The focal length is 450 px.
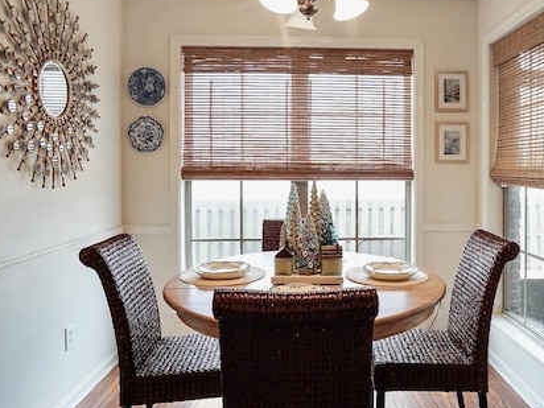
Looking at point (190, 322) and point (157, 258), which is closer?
point (190, 322)

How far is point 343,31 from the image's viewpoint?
3.09 metres

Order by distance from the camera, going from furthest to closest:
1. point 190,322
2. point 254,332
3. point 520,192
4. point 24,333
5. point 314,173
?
point 314,173 → point 520,192 → point 24,333 → point 190,322 → point 254,332

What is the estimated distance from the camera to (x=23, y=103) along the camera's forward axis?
2172 mm

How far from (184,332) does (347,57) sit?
2287 millimetres

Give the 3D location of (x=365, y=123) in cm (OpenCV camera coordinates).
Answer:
(67, -58, 315)

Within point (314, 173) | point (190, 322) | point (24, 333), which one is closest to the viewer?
point (190, 322)

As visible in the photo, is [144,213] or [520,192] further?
[144,213]

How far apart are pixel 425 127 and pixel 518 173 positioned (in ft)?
2.57

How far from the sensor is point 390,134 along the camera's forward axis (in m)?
3.15

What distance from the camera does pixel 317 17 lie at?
309 centimetres

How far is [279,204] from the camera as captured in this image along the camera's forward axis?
3349 mm

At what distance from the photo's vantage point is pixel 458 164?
310cm

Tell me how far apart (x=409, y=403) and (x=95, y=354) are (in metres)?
1.92

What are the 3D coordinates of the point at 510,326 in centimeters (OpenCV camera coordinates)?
(153, 79, 277)

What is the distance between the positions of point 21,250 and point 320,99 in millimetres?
1980

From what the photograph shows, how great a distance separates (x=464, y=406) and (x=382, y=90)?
81.2 inches

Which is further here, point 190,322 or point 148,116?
point 148,116

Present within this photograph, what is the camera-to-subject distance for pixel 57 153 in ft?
8.03

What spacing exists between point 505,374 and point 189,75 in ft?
9.42

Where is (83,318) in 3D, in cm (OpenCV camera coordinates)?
(-108, 66, 285)

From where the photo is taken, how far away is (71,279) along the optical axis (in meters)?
2.70

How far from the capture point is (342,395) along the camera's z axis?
1.24 m
